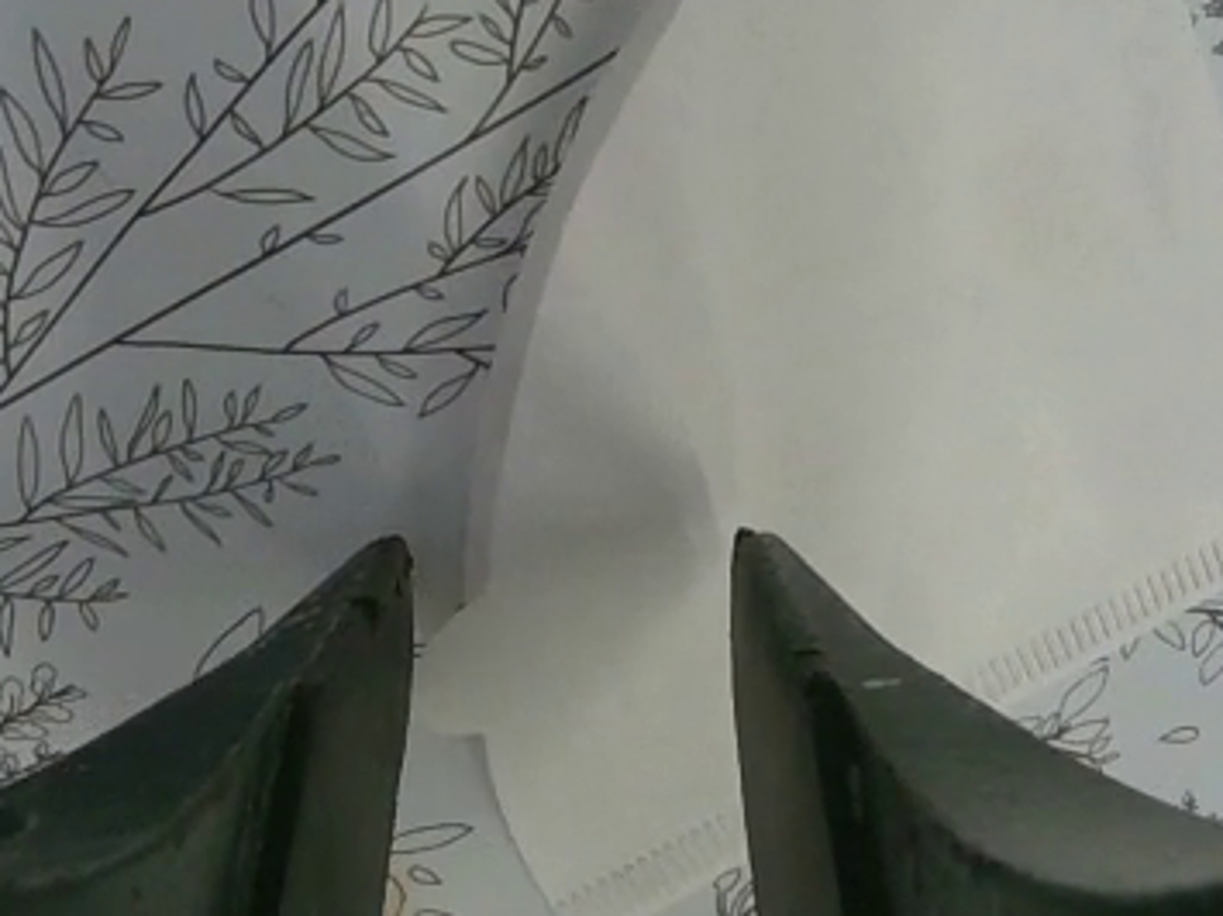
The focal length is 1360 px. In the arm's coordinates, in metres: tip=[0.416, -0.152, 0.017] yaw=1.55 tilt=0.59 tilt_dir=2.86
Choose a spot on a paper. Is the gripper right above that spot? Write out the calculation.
Paper: at (914, 294)
Where the gripper would land: (558, 555)
Offset right in the image ≈ 0.040 m
Offset up in the image ≈ 0.029 m
Image right, in the arm's axes = (cos(yaw), sin(yaw)) = (cos(1.55), sin(1.55)) = (0.021, 1.000)
Image up, in the arm's axes = (-sin(yaw), cos(yaw)) = (-1.000, 0.021)
Move = offset right × image right + offset up × image up = 0.040 × (0.021, 1.000) + 0.029 × (-1.000, 0.021) = (-0.028, 0.041) m
Goal = tip + move = (0.416, -0.152) + (-0.028, 0.041) = (0.388, -0.111) m
Distance to move = √((-0.028)² + 0.041²) = 0.050 m
Lined up (within 0.02 m)? 0.050 ≥ 0.02, so no
